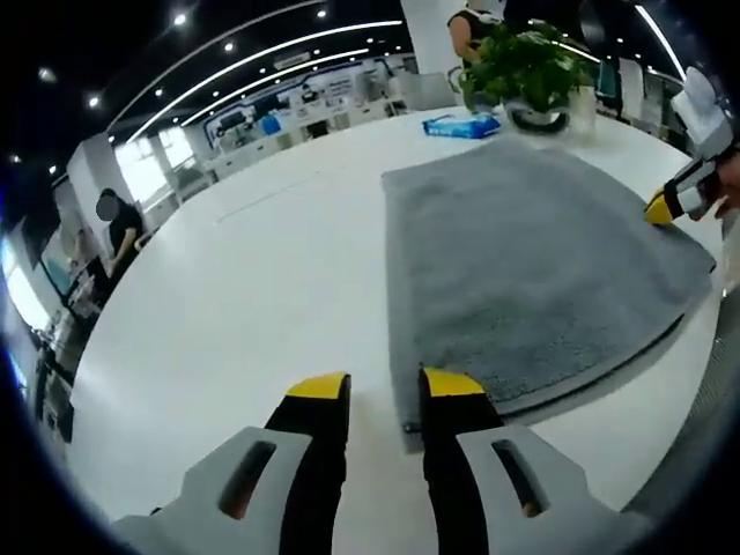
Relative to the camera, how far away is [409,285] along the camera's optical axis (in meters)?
0.17

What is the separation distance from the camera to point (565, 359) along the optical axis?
0.10 m

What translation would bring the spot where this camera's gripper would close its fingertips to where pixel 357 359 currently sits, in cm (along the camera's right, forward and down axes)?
(-1.1, 2.1, 0.6)

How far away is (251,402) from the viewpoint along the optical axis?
0.428 ft

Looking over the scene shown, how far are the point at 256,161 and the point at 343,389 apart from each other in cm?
263.7

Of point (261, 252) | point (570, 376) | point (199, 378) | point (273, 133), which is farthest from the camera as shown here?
point (273, 133)

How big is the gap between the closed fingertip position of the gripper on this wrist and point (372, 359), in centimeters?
1.9

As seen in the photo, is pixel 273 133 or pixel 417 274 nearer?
pixel 417 274

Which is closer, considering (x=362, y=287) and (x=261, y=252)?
(x=362, y=287)

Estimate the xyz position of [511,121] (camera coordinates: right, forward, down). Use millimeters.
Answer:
(310, 440, -343)

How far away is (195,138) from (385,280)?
21.779ft

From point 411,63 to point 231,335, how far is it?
6.09 m

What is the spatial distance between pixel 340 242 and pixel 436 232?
0.320 feet

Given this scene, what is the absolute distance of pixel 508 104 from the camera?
1.352ft

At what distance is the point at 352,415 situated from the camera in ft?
0.38

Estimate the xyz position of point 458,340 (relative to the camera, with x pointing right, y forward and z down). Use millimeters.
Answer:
(45, 130, 41)

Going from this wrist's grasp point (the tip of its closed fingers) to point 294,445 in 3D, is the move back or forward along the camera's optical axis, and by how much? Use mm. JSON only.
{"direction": "back", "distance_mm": 69}

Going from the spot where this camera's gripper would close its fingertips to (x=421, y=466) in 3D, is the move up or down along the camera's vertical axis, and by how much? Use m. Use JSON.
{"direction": "down", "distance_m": 0.045}

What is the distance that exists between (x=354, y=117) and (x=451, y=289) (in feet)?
8.60

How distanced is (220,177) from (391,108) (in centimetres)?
205.3

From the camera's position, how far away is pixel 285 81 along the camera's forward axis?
13.665 ft

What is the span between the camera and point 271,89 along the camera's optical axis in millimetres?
4203

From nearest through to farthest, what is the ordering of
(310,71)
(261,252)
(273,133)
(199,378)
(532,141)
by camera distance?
(199,378) → (261,252) → (532,141) → (273,133) → (310,71)

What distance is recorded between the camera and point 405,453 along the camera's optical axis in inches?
3.75

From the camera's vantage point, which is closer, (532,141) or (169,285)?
(169,285)

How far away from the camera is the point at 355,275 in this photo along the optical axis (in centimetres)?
20.4

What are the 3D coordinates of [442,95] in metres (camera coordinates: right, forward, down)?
(0.610, 1.906, -1.683)
